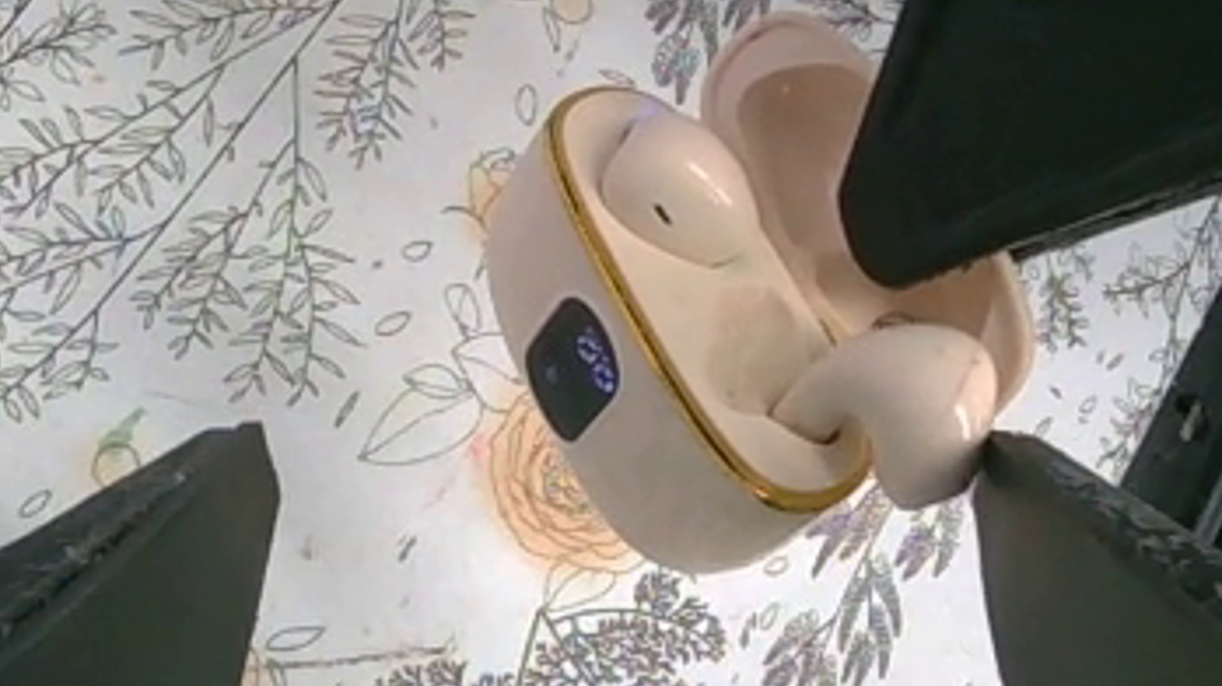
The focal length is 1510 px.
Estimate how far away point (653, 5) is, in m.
0.328
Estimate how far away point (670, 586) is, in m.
0.303
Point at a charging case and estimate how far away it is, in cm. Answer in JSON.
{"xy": [667, 348], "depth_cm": 15.1}
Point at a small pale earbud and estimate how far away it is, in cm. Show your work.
Pixel: (905, 383)
Edges: (835, 351), (978, 452)
Apparent size = √((978 − 835)² + (452 − 351)²) = 175 px
Actual size ≈ 1.7 cm
Distance from the camera = focal length × actual size ÷ apparent size = 1510 × 1.7 ÷ 175 = 14.7 cm
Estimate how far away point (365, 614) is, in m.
0.278
